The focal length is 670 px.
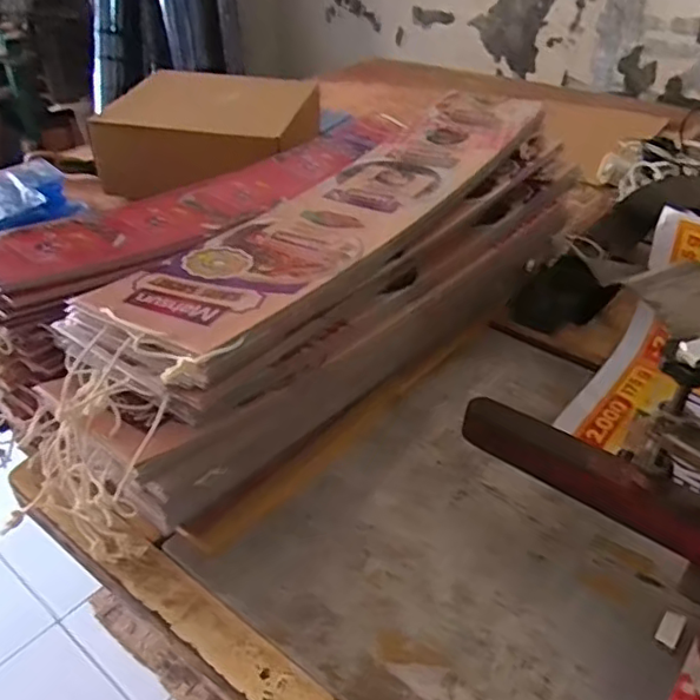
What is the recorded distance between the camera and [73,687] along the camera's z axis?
4.467 ft

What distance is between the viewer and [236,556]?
0.48 metres

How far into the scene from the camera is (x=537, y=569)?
1.578 feet

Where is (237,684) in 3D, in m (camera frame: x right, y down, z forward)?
(-0.069, 0.205, 0.415)

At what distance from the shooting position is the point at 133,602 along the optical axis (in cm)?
46.4

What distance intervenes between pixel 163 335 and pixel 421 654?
0.856ft

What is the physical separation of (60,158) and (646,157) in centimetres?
86.0

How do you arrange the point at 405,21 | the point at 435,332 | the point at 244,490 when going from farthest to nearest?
1. the point at 405,21
2. the point at 435,332
3. the point at 244,490

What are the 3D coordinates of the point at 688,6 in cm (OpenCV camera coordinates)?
(77.6, -78.7, 154.5)

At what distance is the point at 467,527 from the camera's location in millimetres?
510

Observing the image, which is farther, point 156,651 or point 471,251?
point 156,651

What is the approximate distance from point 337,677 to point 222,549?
0.12m

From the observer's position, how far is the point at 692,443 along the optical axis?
39.0 centimetres

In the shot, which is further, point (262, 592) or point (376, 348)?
point (376, 348)

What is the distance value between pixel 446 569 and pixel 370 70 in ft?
4.60

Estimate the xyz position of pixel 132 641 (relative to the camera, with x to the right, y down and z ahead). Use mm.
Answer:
(-447, 600, 1388)

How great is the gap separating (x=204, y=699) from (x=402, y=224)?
1.11 m

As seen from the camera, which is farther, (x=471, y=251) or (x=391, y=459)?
(x=471, y=251)

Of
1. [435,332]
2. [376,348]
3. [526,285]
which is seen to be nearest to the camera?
[376,348]

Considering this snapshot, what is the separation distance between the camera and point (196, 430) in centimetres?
47.3

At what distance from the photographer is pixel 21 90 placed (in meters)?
2.42

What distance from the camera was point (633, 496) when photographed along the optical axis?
1.419 feet

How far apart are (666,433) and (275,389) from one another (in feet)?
0.91
